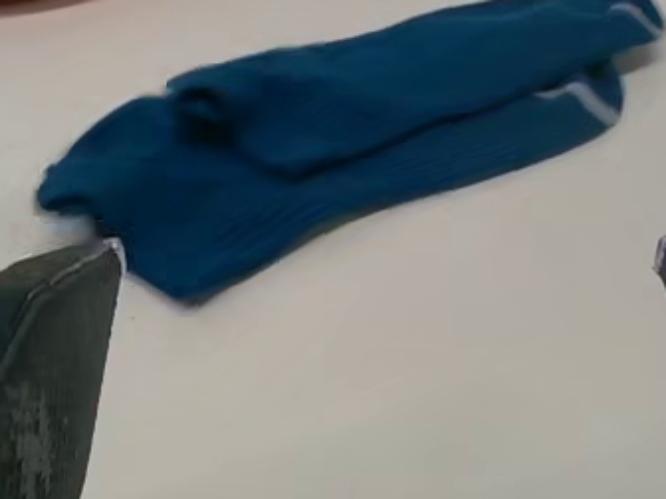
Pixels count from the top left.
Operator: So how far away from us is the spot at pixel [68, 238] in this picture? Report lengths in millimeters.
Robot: Depth: 250 millimeters.
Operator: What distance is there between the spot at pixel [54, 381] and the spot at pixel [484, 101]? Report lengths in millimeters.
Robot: Straight line: 238 millimeters.
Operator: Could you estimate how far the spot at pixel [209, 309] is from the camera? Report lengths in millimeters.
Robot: It's 228 millimeters away.
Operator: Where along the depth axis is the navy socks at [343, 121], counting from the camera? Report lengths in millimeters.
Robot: Estimated at 279 millimeters.
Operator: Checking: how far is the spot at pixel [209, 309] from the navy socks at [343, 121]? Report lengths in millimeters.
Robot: 91 millimeters or so.
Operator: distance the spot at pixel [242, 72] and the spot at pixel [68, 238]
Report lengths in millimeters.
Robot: They're about 80 millimeters apart.
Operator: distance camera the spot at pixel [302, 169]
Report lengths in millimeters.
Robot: It's roughly 264 millimeters from the lens.
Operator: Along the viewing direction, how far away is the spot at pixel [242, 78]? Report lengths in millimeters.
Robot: Close to 264 millimeters.
